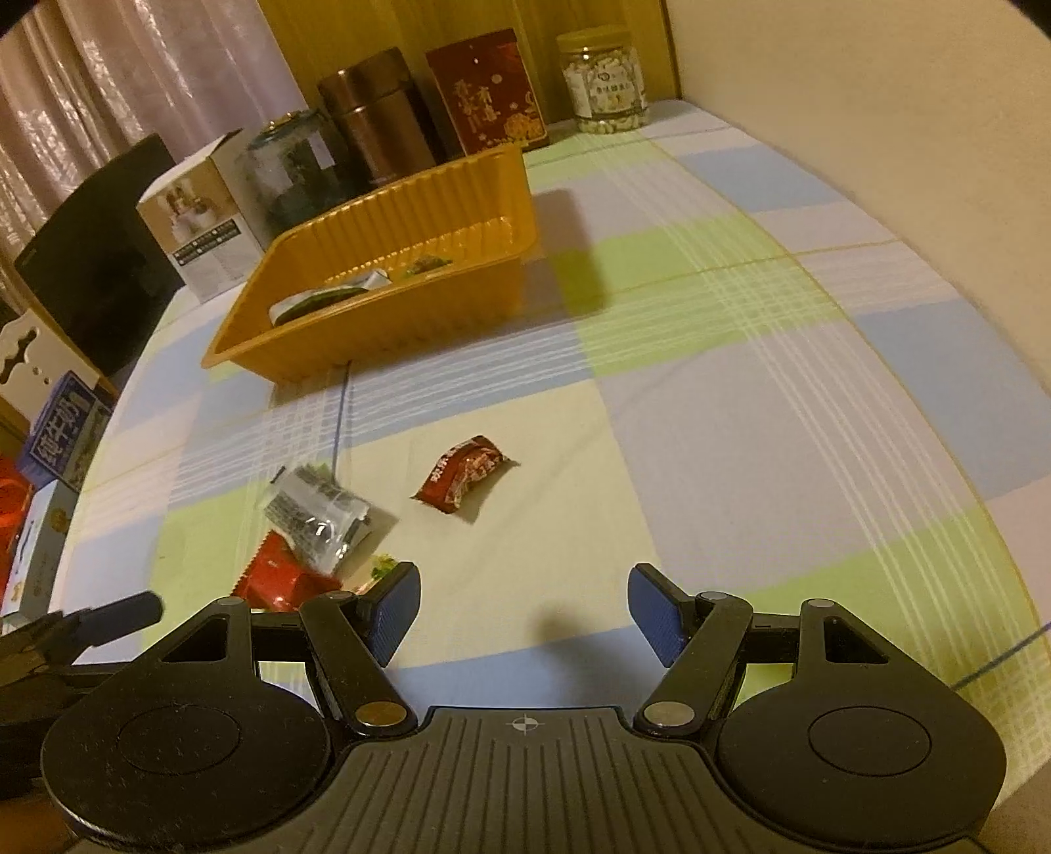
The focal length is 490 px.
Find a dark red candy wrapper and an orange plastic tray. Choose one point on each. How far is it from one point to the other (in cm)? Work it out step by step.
Dark red candy wrapper: at (476, 458), depth ≈ 25.6 cm
Orange plastic tray: at (468, 211), depth ≈ 42.7 cm
Difference in the image plane ≈ 23.5 cm
Depth difference = 42.7 - 25.6 = 17.1 cm
Straight-line distance = √(difference in the image plane² + depth difference²) = √(23.5² + 17.1²) = 29.1 cm
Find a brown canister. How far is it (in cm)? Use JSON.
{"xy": [374, 102], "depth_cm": 43.7}
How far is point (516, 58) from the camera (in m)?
0.431
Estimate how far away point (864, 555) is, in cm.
18.1
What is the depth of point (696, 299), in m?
0.303
